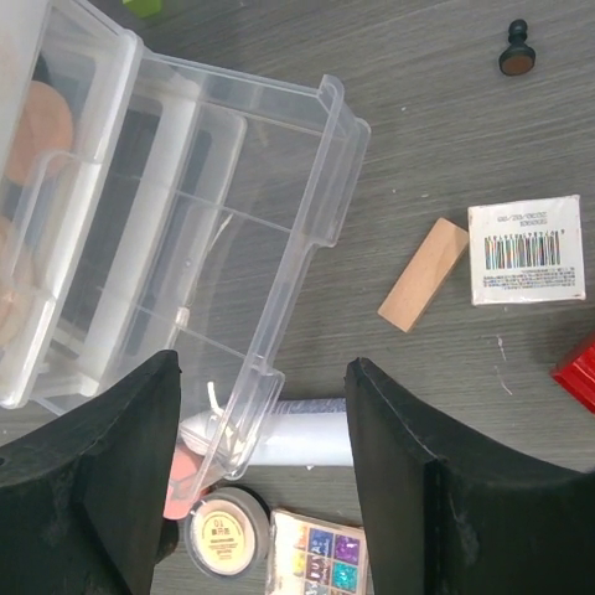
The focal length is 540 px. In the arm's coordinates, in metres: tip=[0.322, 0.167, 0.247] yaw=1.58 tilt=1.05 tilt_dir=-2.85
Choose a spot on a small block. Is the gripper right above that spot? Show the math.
Small block: pixel (440, 251)
Where the gripper would land: (415, 364)
Offset right in the image ≈ 0.022 m
Offset up in the image ≈ 0.072 m
Image right, in the arm's axes = (cos(yaw), sin(yaw)) = (cos(1.58), sin(1.58)) = (-0.009, 1.000)
Image up, in the arm's axes = (-sin(yaw), cos(yaw)) = (-1.000, -0.009)
Move = offset right × image right + offset up × image up = 0.022 × (-0.009, 1.000) + 0.072 × (-1.000, -0.009) = (-0.072, 0.021) m
New position = tip + move = (0.322, 0.167) + (-0.072, 0.021) = (0.250, 0.188) m
Length of the move = √((-0.072)² + 0.021²) = 0.075 m
Lined up (within 0.02 m)? 0.075 ≥ 0.02, so no
